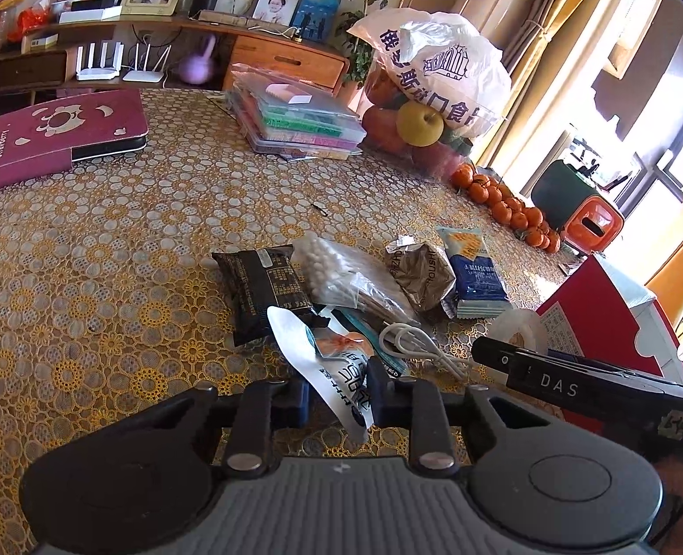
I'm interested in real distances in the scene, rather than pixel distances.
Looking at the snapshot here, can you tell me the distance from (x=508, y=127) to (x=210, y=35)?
146.4 centimetres

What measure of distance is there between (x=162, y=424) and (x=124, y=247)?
0.17 m

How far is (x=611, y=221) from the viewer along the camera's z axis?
20.21 inches

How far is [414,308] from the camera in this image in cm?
23.8

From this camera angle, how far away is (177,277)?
19.3 centimetres

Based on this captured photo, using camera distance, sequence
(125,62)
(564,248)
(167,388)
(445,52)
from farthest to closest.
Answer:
(125,62)
(564,248)
(445,52)
(167,388)

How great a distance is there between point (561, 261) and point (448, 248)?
0.41 meters

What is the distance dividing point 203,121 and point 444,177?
13.95 inches

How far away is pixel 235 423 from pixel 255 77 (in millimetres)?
423

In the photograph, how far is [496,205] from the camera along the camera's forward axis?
476 millimetres

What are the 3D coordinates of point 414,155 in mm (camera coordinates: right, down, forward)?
(105, -176, 446)

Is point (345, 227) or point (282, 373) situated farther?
point (345, 227)

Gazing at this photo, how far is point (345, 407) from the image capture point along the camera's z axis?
0.386 feet

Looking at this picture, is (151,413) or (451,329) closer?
(151,413)

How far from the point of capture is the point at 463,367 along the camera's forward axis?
0.739ft

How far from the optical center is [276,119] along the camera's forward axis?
0.32m

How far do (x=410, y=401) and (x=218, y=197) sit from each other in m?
0.23

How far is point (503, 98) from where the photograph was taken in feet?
1.22

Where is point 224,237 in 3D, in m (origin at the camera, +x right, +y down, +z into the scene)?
(-0.087, -0.030, 0.233)

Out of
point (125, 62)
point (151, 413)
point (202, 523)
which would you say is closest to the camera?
point (202, 523)

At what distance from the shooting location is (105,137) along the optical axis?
229 mm

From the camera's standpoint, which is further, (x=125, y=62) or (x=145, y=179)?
(x=125, y=62)

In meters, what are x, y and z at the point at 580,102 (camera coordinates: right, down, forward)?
(1.196, -0.887, 1.146)
